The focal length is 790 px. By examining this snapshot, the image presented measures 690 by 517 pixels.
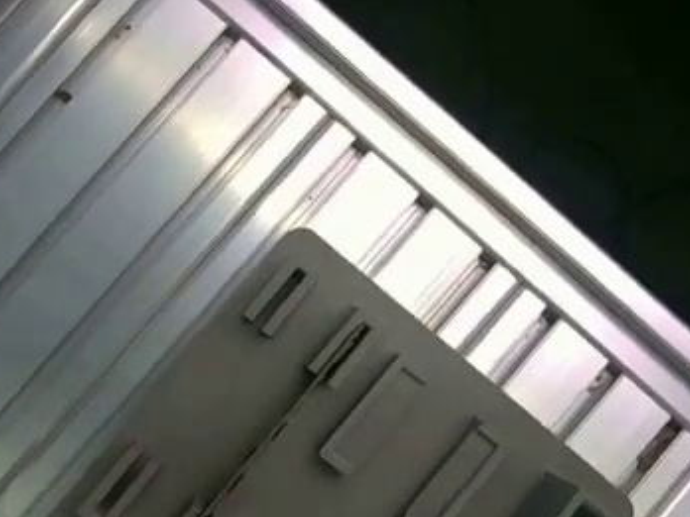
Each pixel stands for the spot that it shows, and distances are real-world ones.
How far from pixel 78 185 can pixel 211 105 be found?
0.072m

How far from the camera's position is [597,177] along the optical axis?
4.049 ft

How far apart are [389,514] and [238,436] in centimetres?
7.7

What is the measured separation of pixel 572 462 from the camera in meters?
0.364

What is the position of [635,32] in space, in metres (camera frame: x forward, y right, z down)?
(1.260, 0.444, -0.346)

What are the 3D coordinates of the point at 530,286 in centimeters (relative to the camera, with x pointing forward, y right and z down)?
(37.8, 8.7, 1.4)

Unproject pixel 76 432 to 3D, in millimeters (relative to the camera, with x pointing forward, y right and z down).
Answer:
(347, -123, 80)

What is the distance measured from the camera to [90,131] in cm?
36.0

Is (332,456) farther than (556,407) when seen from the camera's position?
No

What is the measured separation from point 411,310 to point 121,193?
145 millimetres

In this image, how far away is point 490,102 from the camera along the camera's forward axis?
1.226 meters

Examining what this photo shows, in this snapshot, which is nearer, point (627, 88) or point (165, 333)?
point (165, 333)

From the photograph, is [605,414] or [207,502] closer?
[207,502]

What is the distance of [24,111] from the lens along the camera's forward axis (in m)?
0.357

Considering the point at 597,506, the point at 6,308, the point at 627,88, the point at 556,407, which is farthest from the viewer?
the point at 627,88

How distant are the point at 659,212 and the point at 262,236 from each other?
40.16 inches

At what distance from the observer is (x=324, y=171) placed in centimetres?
37.2

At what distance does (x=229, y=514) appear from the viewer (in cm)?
34.4

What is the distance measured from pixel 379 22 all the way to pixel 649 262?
550 millimetres

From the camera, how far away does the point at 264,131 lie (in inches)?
14.71

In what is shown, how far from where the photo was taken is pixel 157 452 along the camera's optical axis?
34.3 centimetres

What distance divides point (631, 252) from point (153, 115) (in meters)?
1.013

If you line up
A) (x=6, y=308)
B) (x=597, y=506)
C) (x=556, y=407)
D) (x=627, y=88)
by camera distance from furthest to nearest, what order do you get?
1. (x=627, y=88)
2. (x=556, y=407)
3. (x=6, y=308)
4. (x=597, y=506)
